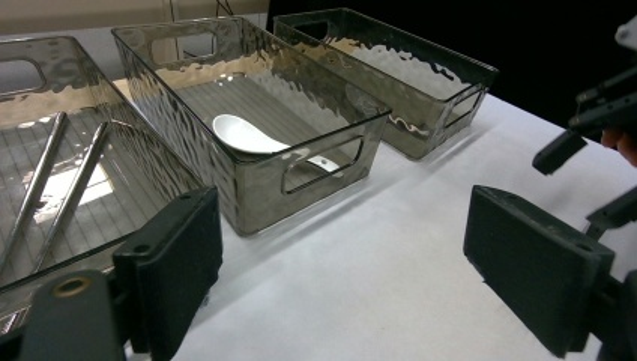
The range from the camera to pixel (292, 283) is 23.3 centimetres.
Of pixel (185, 262) and pixel (23, 205), nearest the camera position is pixel (185, 262).
Comparing pixel (129, 279) with pixel (229, 27), the object at greater depth is pixel (229, 27).
The estimated distance from pixel (129, 279) to pixel (562, 295) is 8.8 centimetres.
For pixel (250, 224) versus pixel (562, 295), closer to the camera is pixel (562, 295).
